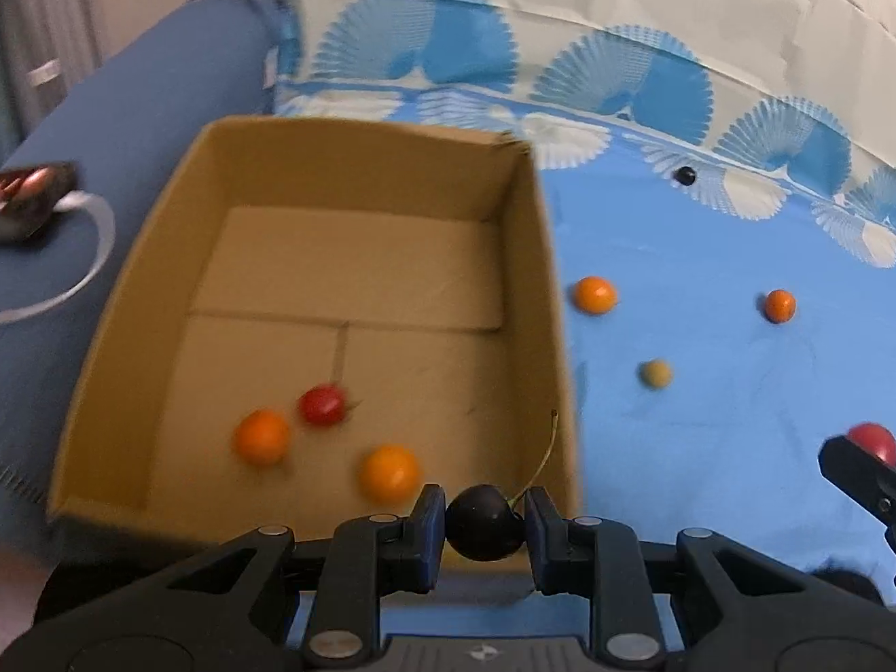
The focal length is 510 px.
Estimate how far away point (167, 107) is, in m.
0.35
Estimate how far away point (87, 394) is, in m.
0.22
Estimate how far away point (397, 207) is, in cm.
45.4
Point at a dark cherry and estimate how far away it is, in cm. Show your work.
Pixel: (481, 530)
Endpoints: (455, 550), (509, 505)
Size in pixels = √((509 - 455)² + (550 - 505)²) = 70 px
Physical size ≈ 1.9 cm
Depth = focal length · physical size / size in pixels = 510 · 1.9 / 70 = 13.8 cm
